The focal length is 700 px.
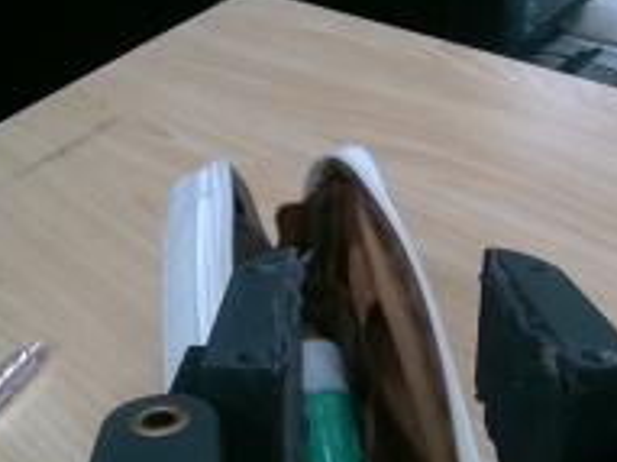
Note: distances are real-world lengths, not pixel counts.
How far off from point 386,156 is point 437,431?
27.1 centimetres

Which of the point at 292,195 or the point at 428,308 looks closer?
the point at 428,308

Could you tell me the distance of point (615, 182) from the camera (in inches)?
14.70

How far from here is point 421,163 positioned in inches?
16.15

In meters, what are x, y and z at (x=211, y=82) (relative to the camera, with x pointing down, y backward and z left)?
(-0.107, -0.517, 0.070)

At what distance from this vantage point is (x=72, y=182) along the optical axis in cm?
44.4

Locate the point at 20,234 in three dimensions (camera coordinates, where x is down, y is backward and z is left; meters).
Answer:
(0.002, -0.412, 0.166)

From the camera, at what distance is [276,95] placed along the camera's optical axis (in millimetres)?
489

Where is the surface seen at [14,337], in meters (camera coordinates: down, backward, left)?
(0.053, -0.350, 0.145)

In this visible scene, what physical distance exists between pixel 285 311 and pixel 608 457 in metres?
0.040

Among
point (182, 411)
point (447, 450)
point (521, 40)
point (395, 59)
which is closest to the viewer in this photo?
point (182, 411)

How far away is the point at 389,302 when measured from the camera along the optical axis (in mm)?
200

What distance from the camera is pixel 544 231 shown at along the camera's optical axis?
353 mm

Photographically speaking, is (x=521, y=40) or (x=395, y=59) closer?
(x=395, y=59)

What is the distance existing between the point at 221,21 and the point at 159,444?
565 mm

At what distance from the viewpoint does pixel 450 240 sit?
0.357 metres

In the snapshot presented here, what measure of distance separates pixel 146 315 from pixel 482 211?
0.181 meters

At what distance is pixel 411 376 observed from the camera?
0.182 meters

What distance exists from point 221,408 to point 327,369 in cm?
18.4

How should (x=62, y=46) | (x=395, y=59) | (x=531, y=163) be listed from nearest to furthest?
(x=531, y=163) < (x=395, y=59) < (x=62, y=46)

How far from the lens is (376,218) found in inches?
8.62

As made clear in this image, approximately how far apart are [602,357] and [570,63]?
1.740 m
